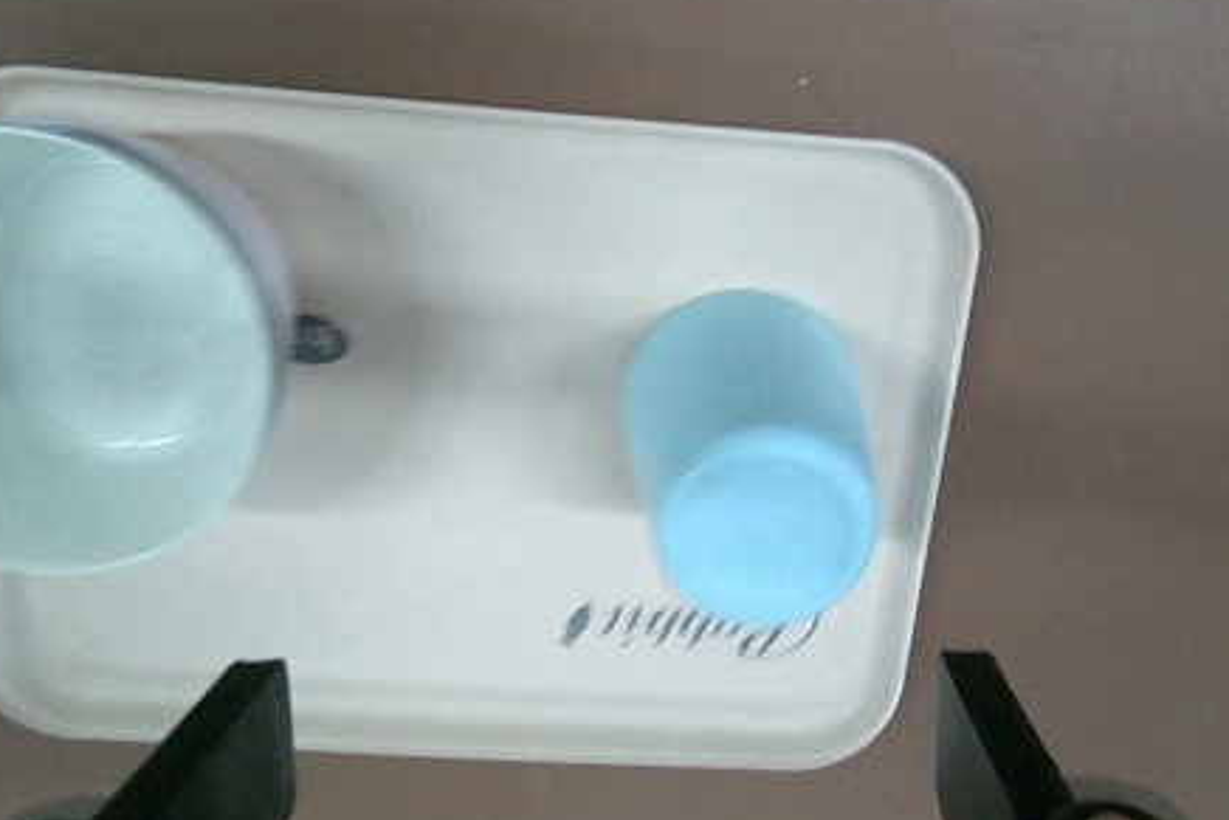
For a two-finger grasp, how wide is the blue cup? No need to be exact. Tell me briefly.
Side to side, the width of the blue cup is about 6 cm.
